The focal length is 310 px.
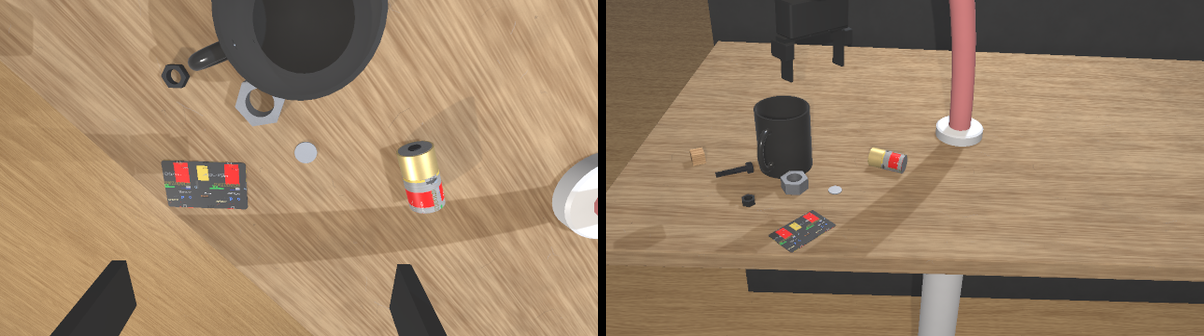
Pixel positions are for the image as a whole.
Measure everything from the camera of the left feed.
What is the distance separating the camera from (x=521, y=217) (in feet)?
1.067

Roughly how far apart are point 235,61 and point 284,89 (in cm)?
3.3

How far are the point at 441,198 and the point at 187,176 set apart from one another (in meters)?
0.249

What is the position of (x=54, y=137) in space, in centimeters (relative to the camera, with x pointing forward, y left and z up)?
(125.8, 99.0, 12.3)

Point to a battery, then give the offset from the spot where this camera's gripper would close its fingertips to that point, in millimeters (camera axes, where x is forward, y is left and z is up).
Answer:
(421,177), offset (165, -122, 33)

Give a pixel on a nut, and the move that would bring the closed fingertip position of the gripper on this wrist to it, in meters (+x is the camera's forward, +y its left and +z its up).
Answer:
(252, 112), offset (0.167, 0.029, 0.090)

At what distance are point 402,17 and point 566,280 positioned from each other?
0.351 metres

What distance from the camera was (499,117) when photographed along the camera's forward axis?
28.5 cm

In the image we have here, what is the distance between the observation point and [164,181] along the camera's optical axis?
1.062 ft

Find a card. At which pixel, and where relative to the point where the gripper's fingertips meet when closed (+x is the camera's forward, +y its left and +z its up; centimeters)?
[206,184], offset (21.2, 8.4, 2.4)

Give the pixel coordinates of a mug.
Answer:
(294,43)

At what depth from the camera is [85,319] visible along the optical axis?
84mm

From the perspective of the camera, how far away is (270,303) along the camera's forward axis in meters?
1.577

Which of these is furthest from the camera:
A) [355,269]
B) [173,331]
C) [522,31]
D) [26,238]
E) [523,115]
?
[173,331]

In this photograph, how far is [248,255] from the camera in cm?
35.8

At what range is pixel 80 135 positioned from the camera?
4.100 ft

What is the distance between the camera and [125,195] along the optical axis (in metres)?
1.354

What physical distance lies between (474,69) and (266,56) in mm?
180

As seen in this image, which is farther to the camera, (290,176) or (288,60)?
(290,176)

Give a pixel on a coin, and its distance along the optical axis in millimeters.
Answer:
(306, 152), 303 millimeters

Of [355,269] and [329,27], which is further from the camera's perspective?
[355,269]

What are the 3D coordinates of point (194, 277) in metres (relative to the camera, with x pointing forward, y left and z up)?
(1.526, 0.512, -0.540)
